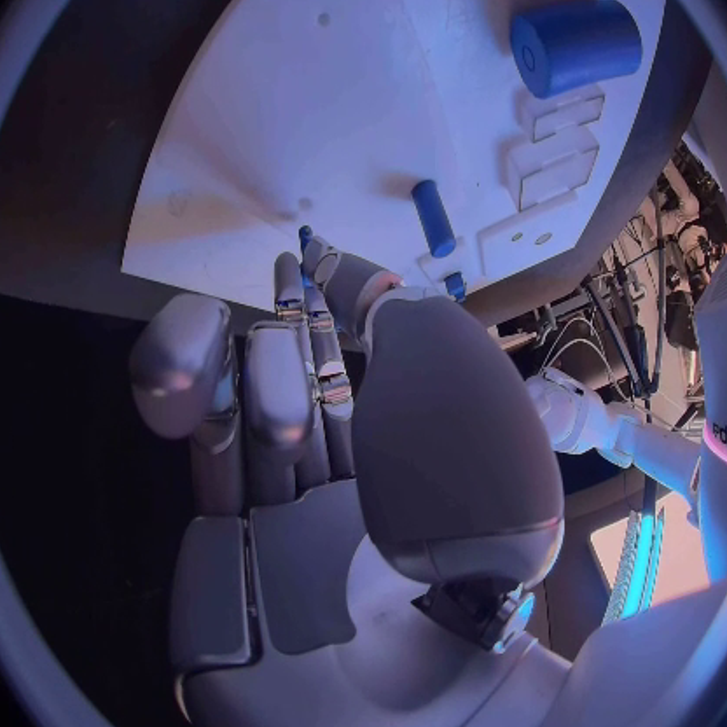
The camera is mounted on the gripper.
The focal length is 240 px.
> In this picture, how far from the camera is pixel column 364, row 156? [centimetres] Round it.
Approximately 11 cm.
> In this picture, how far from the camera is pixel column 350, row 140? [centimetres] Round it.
Approximately 10 cm.
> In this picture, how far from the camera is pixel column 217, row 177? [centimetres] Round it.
Approximately 9 cm.
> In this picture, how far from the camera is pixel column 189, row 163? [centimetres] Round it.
Approximately 8 cm.
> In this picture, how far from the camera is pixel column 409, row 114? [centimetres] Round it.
Approximately 9 cm.
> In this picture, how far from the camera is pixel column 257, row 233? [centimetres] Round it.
Approximately 14 cm.
